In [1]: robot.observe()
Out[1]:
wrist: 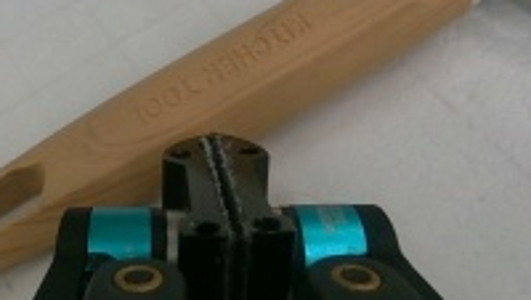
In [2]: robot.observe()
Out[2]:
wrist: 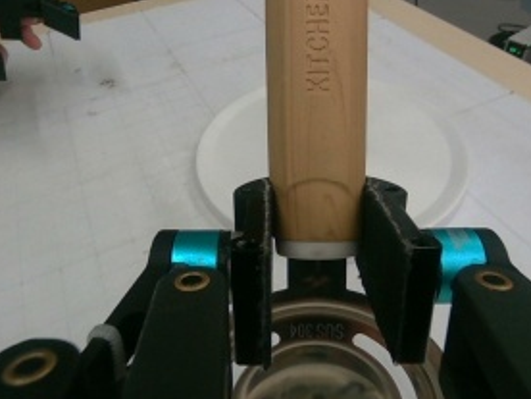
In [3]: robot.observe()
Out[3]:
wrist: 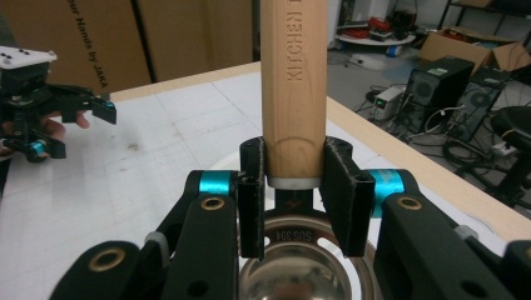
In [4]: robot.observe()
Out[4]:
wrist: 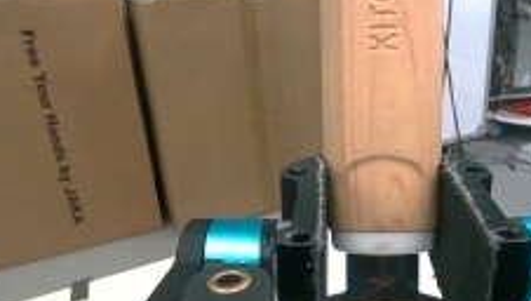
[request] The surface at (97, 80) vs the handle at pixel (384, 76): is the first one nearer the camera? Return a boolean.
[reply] False
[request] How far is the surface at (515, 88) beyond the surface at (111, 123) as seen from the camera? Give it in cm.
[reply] 79 centimetres
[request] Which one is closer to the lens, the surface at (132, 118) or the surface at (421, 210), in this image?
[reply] The surface at (421, 210)
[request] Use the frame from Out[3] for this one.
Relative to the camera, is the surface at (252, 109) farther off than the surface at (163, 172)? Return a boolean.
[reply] True
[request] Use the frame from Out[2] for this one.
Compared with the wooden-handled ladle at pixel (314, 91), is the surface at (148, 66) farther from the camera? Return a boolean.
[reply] True
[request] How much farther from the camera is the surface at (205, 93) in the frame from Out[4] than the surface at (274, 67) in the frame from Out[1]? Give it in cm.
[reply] 184 centimetres
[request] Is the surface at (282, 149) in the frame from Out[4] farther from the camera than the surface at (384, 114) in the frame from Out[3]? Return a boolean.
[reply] True
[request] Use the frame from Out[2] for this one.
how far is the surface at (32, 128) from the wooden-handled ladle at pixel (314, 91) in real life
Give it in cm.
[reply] 38 centimetres
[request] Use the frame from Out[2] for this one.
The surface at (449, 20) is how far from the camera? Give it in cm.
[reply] 194 centimetres
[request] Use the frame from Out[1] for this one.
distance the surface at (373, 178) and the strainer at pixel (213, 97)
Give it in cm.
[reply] 4 centimetres
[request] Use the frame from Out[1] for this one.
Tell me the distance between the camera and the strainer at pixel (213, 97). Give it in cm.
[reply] 12 centimetres
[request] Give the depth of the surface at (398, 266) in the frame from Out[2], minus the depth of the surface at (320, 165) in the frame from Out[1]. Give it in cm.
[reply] -5 centimetres
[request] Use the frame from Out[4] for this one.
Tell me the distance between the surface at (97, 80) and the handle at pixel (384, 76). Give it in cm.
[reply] 192 centimetres
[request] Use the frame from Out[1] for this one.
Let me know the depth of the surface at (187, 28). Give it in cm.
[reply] 14 centimetres
